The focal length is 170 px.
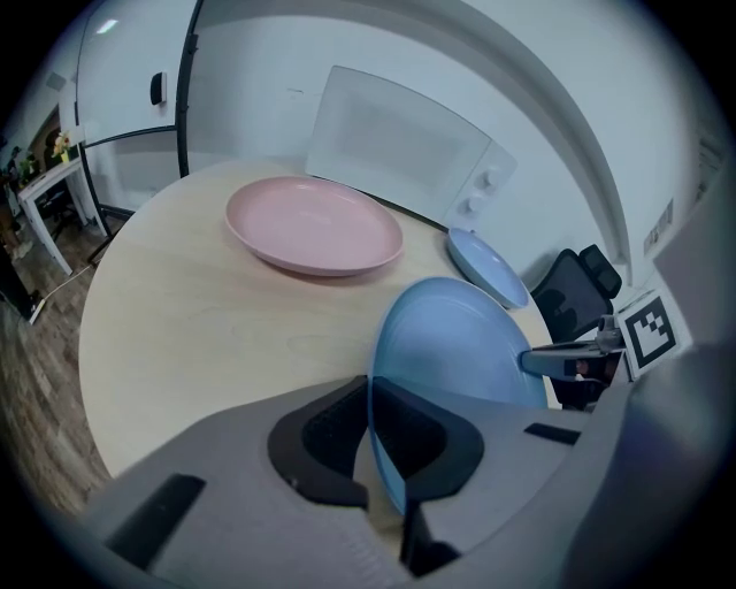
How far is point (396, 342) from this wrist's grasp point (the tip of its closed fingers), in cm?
4.4

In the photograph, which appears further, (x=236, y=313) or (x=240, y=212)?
(x=240, y=212)

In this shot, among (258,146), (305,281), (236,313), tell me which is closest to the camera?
(236,313)

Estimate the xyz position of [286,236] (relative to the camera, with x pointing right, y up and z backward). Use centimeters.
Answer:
(-10.4, 7.1, -20.5)

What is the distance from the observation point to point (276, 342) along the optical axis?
13.0cm

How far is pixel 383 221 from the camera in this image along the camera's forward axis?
0.29 metres

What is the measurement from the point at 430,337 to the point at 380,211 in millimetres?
235

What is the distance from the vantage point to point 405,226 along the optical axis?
36.6cm

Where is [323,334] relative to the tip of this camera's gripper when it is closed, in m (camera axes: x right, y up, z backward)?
(-0.047, 0.016, -0.040)

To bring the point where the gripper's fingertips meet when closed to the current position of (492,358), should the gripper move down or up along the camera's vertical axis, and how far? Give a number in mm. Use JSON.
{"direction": "down", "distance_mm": 29}

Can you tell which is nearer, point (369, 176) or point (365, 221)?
point (365, 221)

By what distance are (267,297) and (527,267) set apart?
142.5cm

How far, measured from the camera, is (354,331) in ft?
0.53

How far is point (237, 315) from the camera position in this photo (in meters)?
0.13

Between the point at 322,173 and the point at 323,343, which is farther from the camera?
the point at 322,173

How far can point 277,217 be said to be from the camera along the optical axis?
0.22 metres

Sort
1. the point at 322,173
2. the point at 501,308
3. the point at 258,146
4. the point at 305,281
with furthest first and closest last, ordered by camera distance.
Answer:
the point at 258,146, the point at 322,173, the point at 501,308, the point at 305,281

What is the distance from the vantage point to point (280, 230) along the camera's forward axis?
20.6cm

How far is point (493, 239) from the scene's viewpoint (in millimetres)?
837

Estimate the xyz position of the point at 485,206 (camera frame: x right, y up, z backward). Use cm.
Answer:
(29.7, 21.6, -36.2)

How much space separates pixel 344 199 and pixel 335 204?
0.02 metres

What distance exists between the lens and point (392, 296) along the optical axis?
21.1 centimetres

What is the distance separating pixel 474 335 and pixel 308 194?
0.34m

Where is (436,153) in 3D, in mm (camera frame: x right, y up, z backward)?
(144, 292, -295)

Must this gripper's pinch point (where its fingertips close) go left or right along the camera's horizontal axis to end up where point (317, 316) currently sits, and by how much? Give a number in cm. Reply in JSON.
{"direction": "left", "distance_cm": 5.5}

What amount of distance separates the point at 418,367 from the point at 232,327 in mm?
166

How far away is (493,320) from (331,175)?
1.372ft
